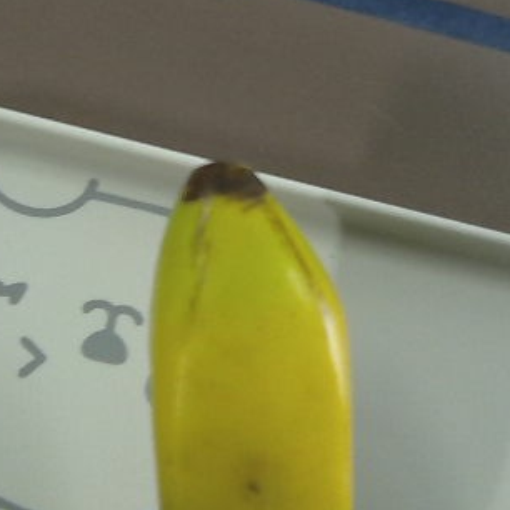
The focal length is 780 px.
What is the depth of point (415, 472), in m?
0.200
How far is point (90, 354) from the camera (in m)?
0.196
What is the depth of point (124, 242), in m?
0.199
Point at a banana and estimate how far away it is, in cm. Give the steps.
Pixel: (247, 342)
Opposite edges: (152, 354), (347, 348)
Span in the image = sqrt((347 - 152)^2 + (354 - 348)^2) = 195 px
Physical span ≈ 3.2 cm
Depth = focal length * physical span / span in the image = 780 * 3.2 / 195 = 12.8 cm
